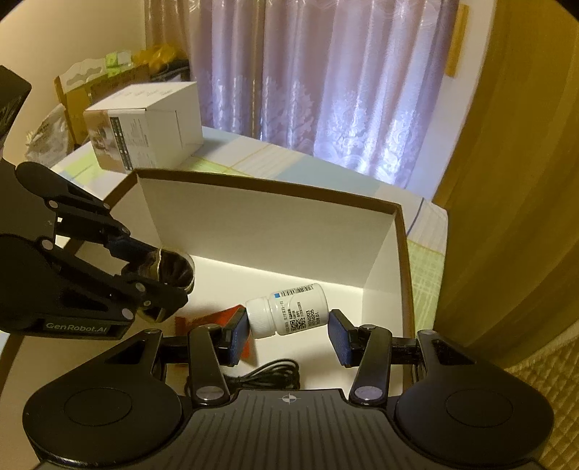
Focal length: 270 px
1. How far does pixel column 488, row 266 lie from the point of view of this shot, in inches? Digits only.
16.5
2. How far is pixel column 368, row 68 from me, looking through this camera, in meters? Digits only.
0.963
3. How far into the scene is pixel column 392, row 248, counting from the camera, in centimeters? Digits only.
20.3
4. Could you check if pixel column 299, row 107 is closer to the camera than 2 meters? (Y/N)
Y.
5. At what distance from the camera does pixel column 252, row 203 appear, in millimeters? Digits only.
230
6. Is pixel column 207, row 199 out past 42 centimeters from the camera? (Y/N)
N.
